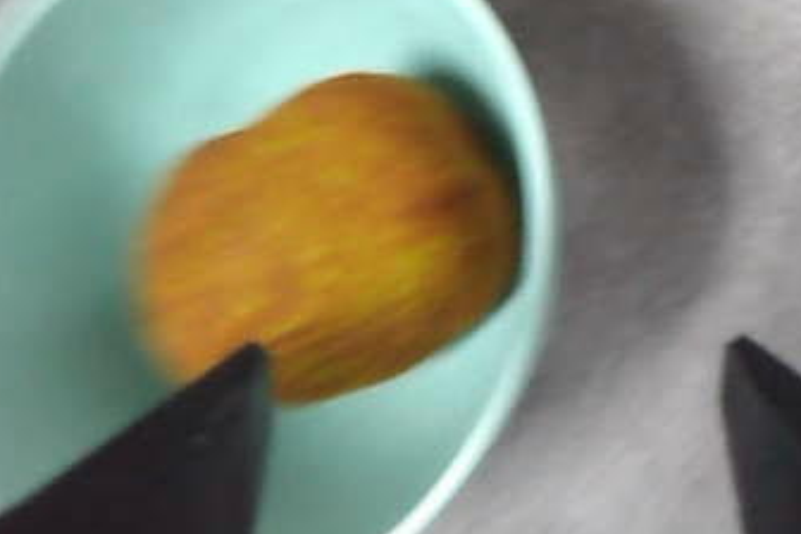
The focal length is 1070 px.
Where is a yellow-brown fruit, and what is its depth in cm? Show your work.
Location: (334, 237)
Edge pixels: (149, 343), (490, 153)
Size in the image = √((490 - 149)² + (343 - 153)²) = 390 px
True size ≈ 7.0 cm
Distance from the camera = focal length · true size / size in the image = 1070 · 7.0 / 390 = 19.2 cm
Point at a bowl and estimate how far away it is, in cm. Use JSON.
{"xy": [22, 196], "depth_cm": 20.6}
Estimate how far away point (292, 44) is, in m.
0.22
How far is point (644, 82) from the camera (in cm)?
21.8
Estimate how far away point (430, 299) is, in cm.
18.3
